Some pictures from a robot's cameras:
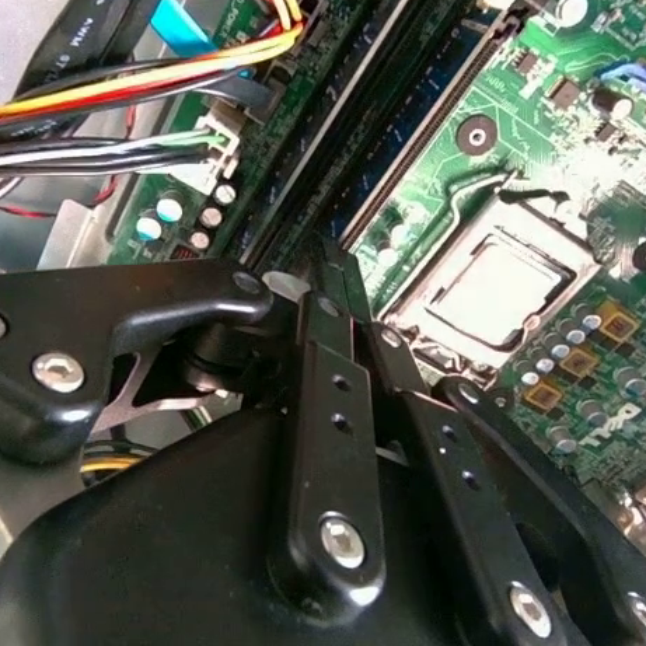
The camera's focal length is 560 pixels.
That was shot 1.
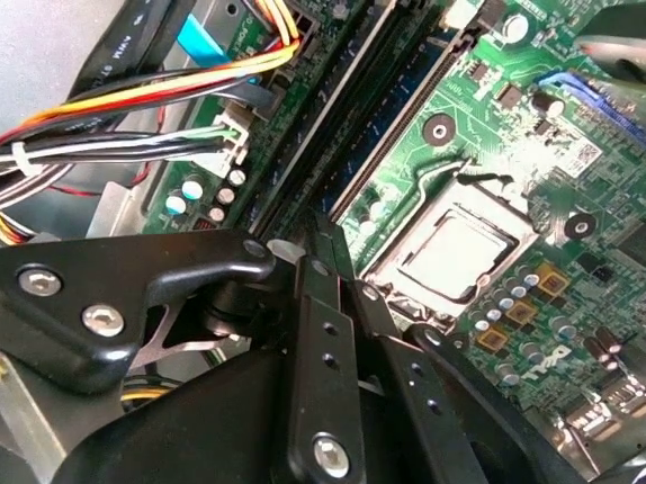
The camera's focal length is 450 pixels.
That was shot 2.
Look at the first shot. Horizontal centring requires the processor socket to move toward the left.
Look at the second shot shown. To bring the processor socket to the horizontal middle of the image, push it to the left.
